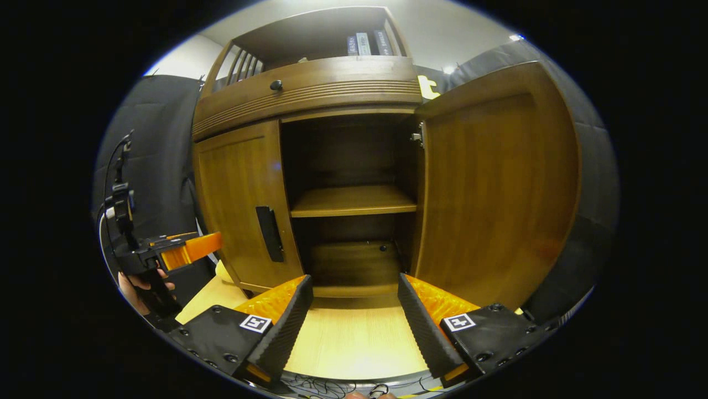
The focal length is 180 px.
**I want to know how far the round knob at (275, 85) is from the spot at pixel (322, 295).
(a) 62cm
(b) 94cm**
a

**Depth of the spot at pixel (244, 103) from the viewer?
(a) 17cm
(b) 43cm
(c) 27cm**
c

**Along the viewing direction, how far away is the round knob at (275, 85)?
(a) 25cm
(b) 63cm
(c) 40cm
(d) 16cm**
a

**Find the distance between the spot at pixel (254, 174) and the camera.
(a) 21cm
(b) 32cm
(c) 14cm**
b

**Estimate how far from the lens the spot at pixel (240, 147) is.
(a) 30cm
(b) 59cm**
a

